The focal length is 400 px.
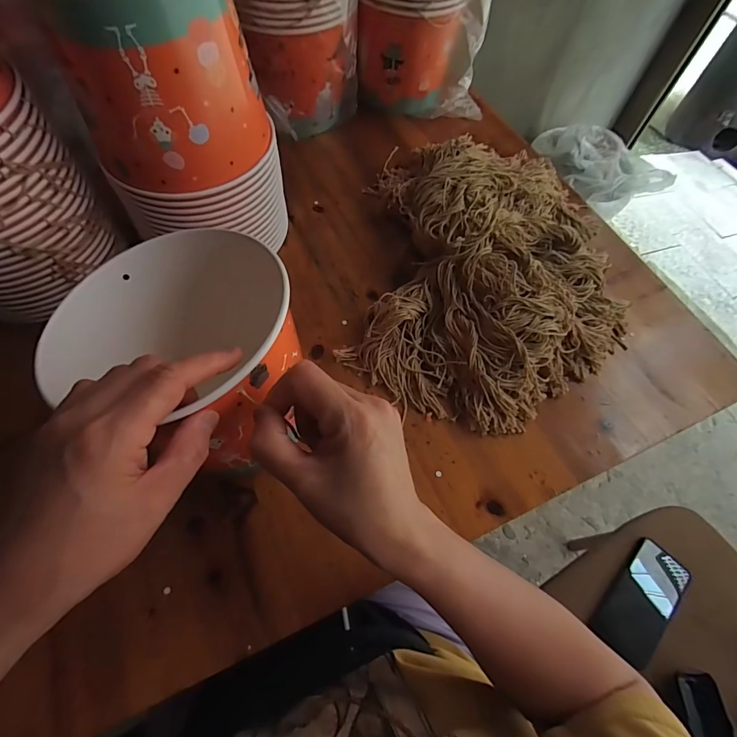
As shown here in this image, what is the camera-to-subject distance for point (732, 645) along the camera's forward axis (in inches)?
21.60

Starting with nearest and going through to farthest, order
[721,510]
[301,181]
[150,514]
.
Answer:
[150,514]
[301,181]
[721,510]

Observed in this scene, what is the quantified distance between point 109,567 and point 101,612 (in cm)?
18.4

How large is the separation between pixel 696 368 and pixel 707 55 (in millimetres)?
2439

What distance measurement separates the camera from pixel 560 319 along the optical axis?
1.250 ft

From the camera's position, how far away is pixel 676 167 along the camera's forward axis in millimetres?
1894

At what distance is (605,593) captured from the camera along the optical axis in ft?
1.877

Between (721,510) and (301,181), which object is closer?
(301,181)

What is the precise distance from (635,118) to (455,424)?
4.418 ft

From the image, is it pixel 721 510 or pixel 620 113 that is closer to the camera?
pixel 721 510

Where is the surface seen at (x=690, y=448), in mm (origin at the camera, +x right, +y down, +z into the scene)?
(891, 220, 1112)

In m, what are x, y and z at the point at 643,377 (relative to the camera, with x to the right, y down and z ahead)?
(0.288, 0.010, 0.422)

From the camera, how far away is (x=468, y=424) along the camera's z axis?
38.7 centimetres

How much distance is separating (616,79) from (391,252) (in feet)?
3.615

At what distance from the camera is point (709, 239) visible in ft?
5.204

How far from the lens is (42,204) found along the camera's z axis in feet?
1.099

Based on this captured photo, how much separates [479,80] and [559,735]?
3.683 feet

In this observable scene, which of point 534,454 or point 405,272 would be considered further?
point 405,272

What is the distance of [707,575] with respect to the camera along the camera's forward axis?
1.901 feet

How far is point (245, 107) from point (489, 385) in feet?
1.055

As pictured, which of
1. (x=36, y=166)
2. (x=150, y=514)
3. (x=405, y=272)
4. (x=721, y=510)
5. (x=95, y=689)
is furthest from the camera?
(x=721, y=510)

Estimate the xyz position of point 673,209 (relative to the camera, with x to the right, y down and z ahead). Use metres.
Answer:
(1.272, -0.664, 1.677)

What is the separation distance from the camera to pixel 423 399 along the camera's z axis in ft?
1.291
